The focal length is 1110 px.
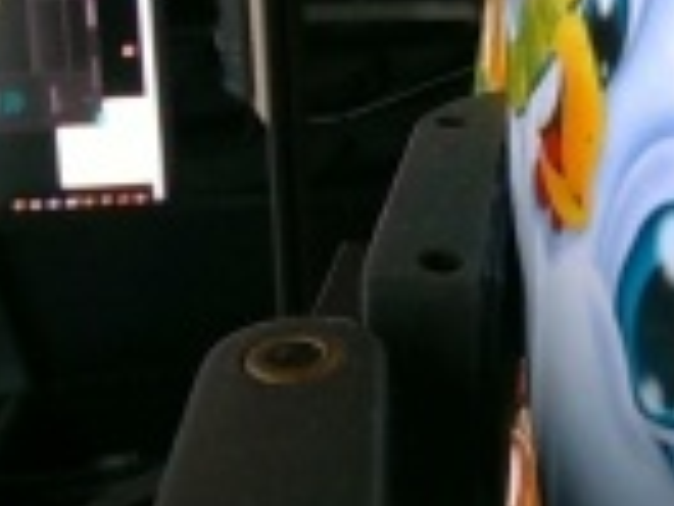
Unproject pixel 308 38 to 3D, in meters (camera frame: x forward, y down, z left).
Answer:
(1.734, -0.327, 0.036)

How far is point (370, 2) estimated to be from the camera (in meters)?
1.649

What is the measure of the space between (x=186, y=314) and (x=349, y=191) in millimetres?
357

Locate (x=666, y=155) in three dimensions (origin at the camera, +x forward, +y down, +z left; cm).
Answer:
(7.0, -0.6, -2.1)

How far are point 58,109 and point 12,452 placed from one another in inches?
25.25

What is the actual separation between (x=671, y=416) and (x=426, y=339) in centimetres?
3.2

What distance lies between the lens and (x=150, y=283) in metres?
2.011

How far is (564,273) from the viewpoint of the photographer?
0.085 meters

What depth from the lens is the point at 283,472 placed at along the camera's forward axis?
0.080m

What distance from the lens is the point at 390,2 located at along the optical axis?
1.649 metres

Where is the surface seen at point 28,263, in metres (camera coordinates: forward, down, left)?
(1.992, 0.013, 0.485)

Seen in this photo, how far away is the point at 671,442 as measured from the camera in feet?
0.236

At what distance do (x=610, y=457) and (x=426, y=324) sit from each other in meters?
0.025

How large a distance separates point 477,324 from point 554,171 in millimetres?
19

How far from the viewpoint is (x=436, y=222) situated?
109 mm

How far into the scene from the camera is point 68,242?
198.2 centimetres

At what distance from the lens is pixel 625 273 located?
0.246ft
